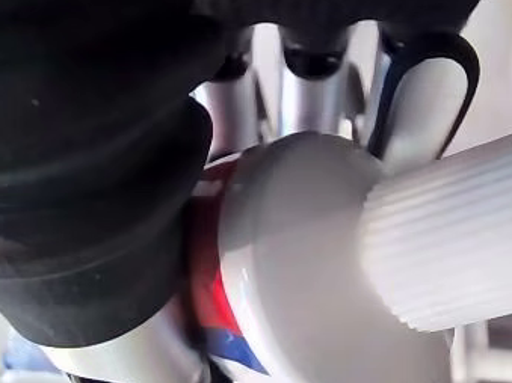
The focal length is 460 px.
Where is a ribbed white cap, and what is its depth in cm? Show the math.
Location: (493, 245)
Edge pixels: (473, 147), (510, 314)
Span in the image = √((510 - 473)² + (314 - 147)²) = 171 px
Real span ≈ 2.8 cm
Depth = focal length × real span / span in the image = 460 × 2.8 / 171 = 7.5 cm
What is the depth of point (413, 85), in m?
0.100
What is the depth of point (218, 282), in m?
0.080
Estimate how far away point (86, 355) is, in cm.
8.1
